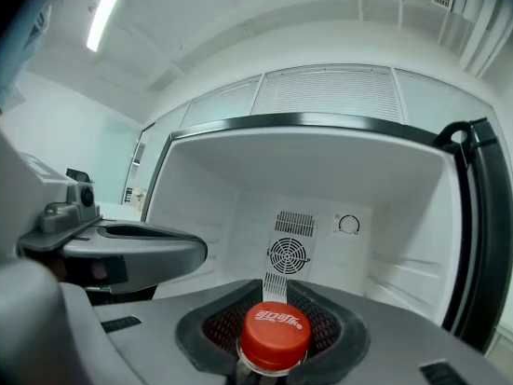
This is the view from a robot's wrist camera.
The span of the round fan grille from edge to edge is 0.086 m.
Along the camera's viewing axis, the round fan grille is 0.311 m out.
